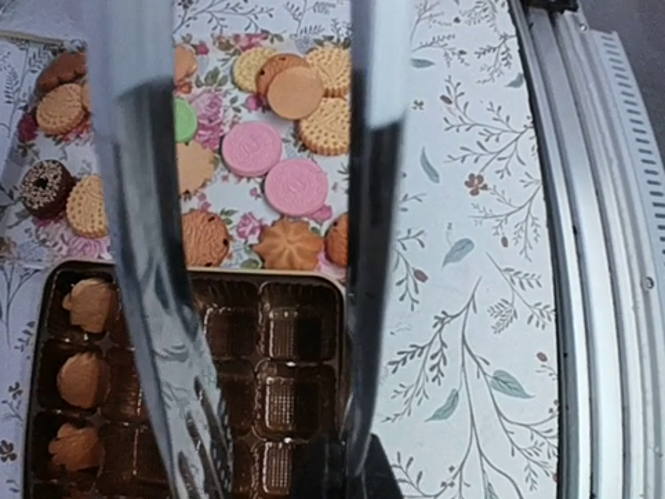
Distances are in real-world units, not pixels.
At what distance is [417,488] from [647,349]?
20.4 centimetres

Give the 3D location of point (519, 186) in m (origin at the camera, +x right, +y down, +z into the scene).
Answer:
(0.145, -0.047, 0.343)

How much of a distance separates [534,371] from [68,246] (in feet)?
1.12

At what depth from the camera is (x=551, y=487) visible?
269 mm

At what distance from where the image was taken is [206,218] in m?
0.30

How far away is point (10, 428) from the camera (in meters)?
0.26

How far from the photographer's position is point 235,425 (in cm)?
26.8

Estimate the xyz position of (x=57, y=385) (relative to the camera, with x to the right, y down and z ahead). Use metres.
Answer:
(-0.163, 0.083, 0.240)

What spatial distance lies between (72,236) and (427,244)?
0.26 meters

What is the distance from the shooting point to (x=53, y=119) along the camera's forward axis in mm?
327

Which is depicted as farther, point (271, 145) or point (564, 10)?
point (564, 10)

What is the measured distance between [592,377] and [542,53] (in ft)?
0.98

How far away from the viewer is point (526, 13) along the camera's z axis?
416 mm

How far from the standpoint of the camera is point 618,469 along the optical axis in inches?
10.72

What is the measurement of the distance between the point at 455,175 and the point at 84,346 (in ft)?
0.92

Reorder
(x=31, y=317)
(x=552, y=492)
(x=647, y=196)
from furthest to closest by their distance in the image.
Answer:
1. (x=647, y=196)
2. (x=31, y=317)
3. (x=552, y=492)

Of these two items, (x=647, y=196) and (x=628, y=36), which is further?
(x=628, y=36)

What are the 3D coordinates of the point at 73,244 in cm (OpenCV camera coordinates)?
(-18.8, -0.1, 30.7)

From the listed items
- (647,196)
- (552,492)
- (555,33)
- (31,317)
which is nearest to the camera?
(552,492)

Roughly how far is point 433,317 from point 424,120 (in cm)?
15.6

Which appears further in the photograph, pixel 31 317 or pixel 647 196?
pixel 647 196

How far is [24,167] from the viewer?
1.065ft

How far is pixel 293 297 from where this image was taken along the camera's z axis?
0.903 ft
